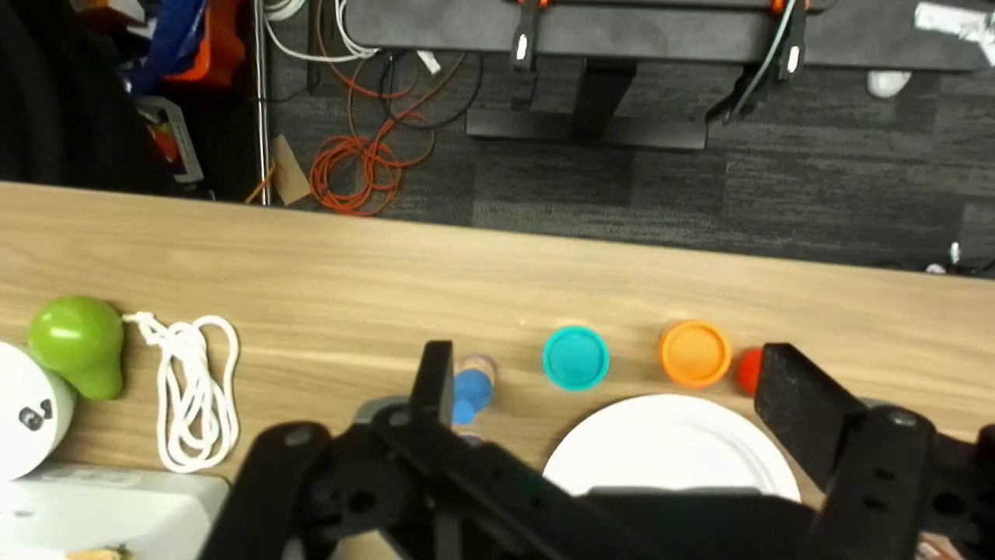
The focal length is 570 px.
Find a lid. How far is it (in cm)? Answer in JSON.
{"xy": [575, 352], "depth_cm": 43.7}
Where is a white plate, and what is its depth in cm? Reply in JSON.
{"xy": [668, 442], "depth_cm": 48.9}
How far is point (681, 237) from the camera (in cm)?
152.0
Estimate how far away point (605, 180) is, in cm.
152.8
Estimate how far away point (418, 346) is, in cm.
49.9
